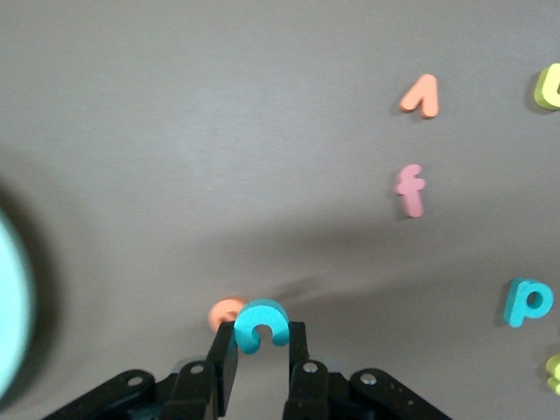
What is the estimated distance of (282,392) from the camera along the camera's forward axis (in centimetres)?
23.3

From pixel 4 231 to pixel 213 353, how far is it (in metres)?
0.16

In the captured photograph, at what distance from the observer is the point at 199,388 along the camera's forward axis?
0.11 meters

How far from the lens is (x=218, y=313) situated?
0.22 metres

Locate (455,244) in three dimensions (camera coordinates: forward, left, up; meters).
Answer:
(0.221, -0.113, -0.020)

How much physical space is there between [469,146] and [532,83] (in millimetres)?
54

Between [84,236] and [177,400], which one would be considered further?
[84,236]

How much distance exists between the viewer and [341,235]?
0.22m

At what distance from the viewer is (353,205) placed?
22.0 cm

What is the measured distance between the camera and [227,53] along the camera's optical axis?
0.21 metres

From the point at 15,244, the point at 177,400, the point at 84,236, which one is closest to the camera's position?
the point at 177,400

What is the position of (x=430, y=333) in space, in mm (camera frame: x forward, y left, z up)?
(227, -100, -81)

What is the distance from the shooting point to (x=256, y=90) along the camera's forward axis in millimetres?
215

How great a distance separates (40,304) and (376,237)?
231 mm

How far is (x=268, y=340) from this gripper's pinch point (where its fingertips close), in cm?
7.0

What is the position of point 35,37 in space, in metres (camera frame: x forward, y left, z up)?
(0.215, 0.158, 0.113)

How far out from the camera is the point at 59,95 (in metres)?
0.22

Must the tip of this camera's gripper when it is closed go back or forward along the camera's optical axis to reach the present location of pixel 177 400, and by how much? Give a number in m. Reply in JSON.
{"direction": "back", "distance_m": 0.069}

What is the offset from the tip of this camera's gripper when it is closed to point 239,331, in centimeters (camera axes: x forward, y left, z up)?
(-0.7, 1.0, 0.8)

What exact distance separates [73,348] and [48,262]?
6.2 centimetres

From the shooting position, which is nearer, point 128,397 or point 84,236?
point 128,397

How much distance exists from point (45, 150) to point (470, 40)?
282 mm

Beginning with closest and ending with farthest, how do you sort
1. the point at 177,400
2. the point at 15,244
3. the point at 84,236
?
the point at 177,400 → the point at 15,244 → the point at 84,236

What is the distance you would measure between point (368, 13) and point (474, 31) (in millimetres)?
67

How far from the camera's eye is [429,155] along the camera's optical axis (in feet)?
0.71

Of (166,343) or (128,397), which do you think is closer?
(128,397)

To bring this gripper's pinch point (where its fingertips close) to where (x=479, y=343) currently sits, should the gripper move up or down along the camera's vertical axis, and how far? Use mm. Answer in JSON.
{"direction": "down", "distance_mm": 25}
